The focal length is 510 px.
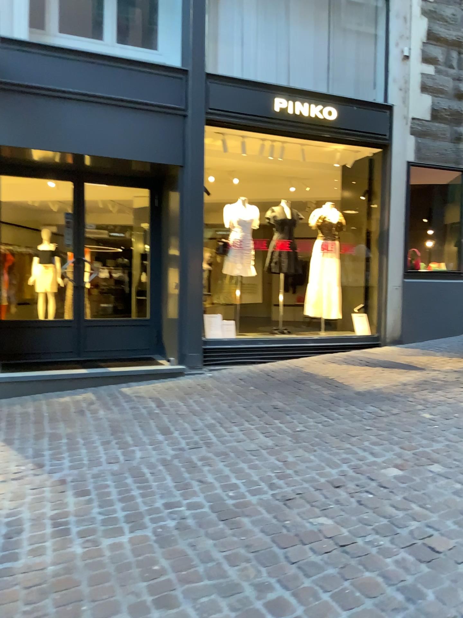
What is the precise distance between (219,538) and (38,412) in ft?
8.52

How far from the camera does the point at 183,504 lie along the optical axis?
2.48m

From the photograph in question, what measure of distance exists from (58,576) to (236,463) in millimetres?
1262

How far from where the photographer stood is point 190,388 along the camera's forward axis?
4.95 m

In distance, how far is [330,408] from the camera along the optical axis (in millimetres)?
4047

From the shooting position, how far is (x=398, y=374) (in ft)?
16.3

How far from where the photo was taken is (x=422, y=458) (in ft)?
9.43

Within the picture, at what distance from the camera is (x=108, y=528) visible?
228cm

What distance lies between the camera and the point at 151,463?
9.99 feet

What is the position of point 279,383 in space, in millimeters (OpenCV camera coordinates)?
(475, 788, 4965)

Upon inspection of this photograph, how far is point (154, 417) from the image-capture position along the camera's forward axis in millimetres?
4020

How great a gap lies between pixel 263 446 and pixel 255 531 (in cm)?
108

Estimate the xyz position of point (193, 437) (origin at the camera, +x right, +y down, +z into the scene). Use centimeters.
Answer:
(-26, 92, 352)

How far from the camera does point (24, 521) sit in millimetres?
2371

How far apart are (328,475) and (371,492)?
30 centimetres

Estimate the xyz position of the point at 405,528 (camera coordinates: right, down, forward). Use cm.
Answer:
(73, 94, 214)
